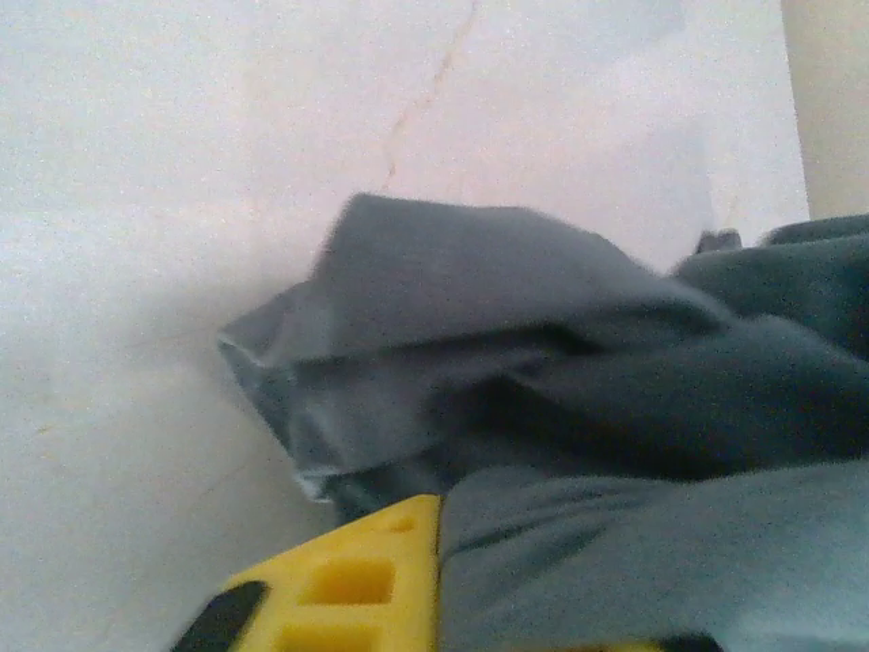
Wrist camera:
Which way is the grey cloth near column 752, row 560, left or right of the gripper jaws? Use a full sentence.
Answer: To grasp the grey cloth near column 752, row 560, the jaws have to slide right.
